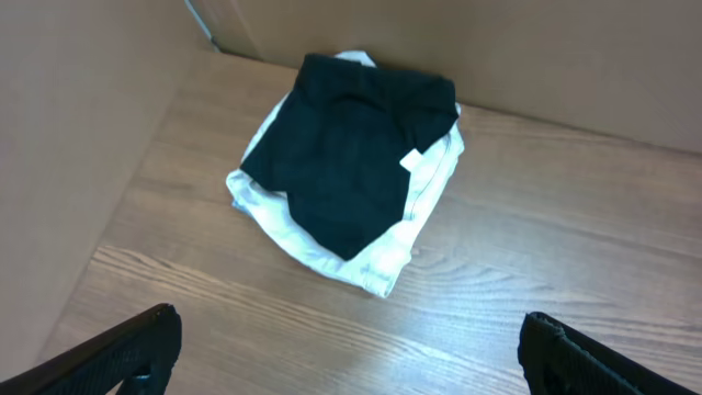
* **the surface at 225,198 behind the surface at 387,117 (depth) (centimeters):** 8
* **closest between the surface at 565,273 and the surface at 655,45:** surface at 655,45
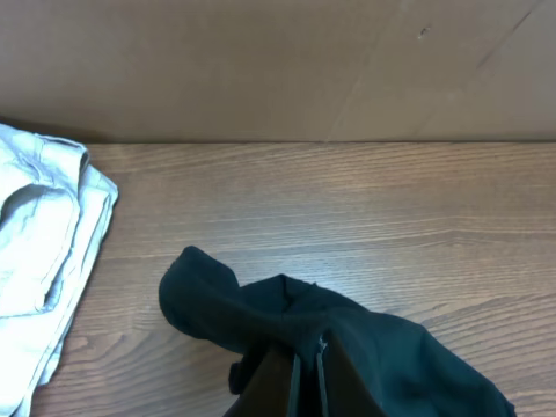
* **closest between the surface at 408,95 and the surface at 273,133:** surface at 408,95
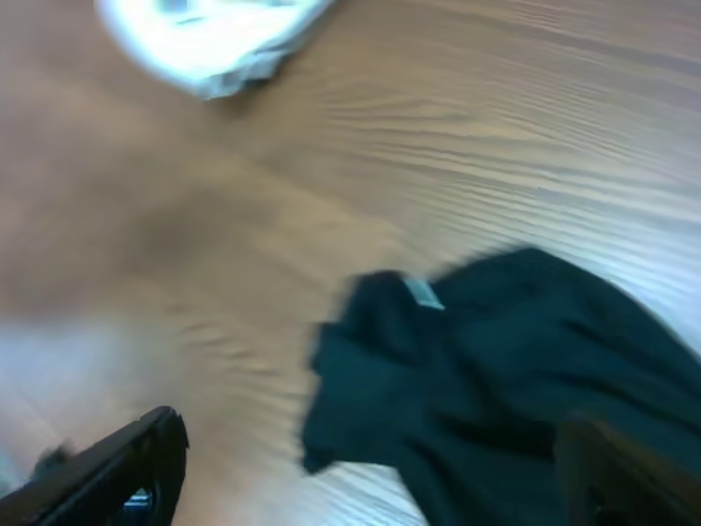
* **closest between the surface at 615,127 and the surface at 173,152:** surface at 615,127
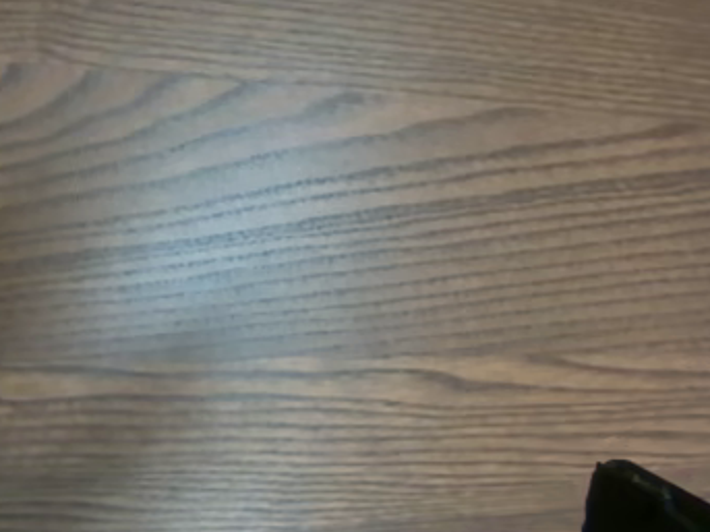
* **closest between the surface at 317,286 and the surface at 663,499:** surface at 663,499
